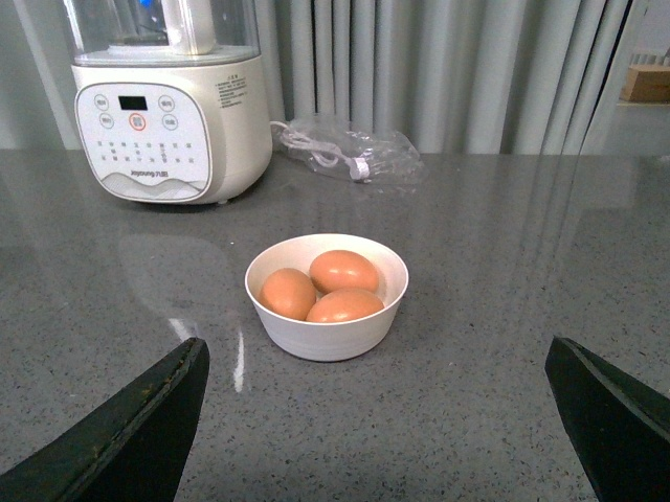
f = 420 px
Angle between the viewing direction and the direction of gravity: 61 deg
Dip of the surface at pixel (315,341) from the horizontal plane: 75 deg
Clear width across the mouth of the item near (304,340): 0.110 metres
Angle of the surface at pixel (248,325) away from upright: 90 deg
